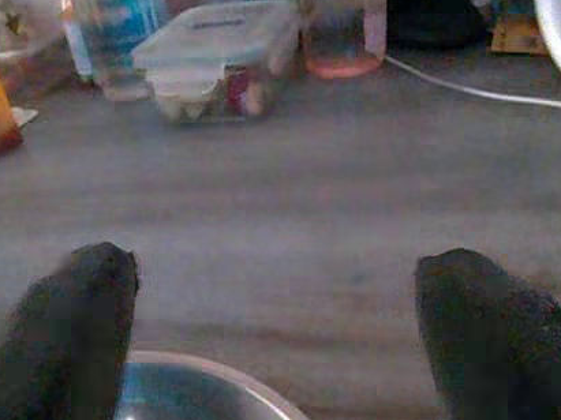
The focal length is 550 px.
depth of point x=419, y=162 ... 331 millimetres
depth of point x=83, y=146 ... 410 millimetres
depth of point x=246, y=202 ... 315 millimetres
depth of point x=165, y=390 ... 190 millimetres
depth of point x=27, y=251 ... 296 millimetres
